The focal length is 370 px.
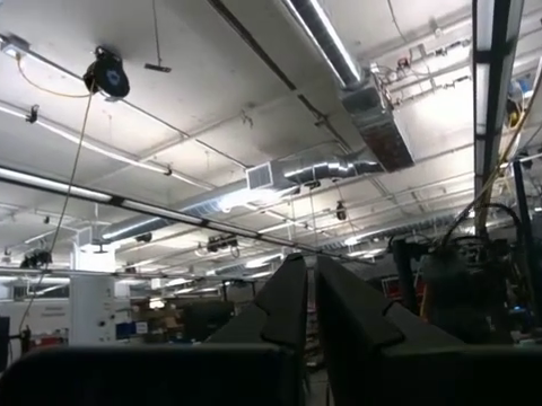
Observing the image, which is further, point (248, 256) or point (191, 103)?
point (248, 256)

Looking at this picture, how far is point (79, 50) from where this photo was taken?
2234mm

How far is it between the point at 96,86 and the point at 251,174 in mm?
1787

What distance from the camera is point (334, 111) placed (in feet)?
10.28

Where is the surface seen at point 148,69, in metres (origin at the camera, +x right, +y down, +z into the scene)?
(-0.813, -0.888, 2.441)

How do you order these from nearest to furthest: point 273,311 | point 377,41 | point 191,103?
point 273,311, point 377,41, point 191,103

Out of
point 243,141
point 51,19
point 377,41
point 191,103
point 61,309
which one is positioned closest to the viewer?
point 51,19

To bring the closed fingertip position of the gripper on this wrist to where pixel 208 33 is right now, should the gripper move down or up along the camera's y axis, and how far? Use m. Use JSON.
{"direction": "up", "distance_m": 1.061}

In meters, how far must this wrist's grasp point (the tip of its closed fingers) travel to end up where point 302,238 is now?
4.86

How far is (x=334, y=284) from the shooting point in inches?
3.29

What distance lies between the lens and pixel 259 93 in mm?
2817

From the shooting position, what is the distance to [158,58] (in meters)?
2.37

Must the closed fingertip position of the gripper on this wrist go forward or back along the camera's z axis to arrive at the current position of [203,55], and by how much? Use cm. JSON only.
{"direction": "forward", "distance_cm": 230.1}

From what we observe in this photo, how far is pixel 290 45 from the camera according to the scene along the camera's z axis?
95.31 inches

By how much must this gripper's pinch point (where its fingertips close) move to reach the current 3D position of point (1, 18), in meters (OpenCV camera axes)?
(-1.463, -1.014, 1.876)

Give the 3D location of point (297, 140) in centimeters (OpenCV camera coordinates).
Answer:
(25.3, -59.5, 348.4)

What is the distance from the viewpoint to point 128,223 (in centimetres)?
442.6

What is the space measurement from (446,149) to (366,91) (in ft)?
6.15

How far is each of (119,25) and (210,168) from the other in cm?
174.1

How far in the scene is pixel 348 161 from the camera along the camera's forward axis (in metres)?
3.57

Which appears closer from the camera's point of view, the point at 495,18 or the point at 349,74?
the point at 495,18

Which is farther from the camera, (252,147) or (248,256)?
(248,256)

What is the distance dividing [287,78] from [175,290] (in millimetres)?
3194

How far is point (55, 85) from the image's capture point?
96.45 inches

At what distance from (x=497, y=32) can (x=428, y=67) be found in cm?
94.2

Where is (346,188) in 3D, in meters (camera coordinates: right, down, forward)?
(0.941, -0.176, 4.576)

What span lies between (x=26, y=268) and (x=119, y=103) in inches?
133.37
